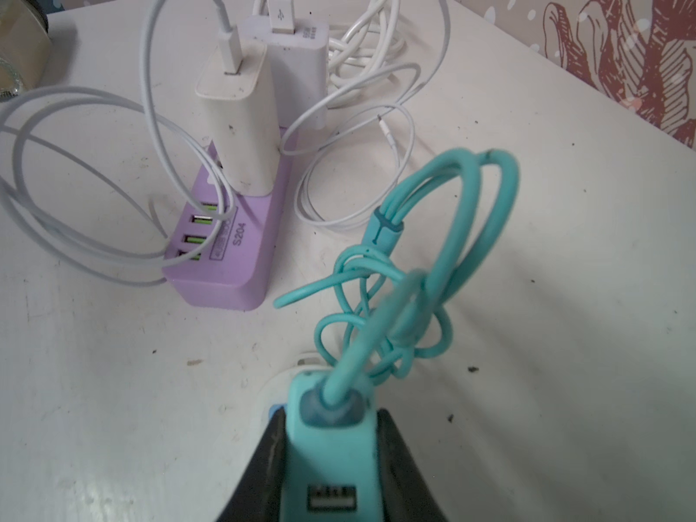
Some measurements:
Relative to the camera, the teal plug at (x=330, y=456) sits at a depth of 7 centimeters.
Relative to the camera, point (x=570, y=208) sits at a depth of 23 centimeters.
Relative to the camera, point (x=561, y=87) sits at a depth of 30 centimeters.
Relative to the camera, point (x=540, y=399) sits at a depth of 16 centimeters.
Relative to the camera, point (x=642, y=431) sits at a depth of 16 centimeters.
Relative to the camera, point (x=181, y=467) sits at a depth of 13 centimeters.
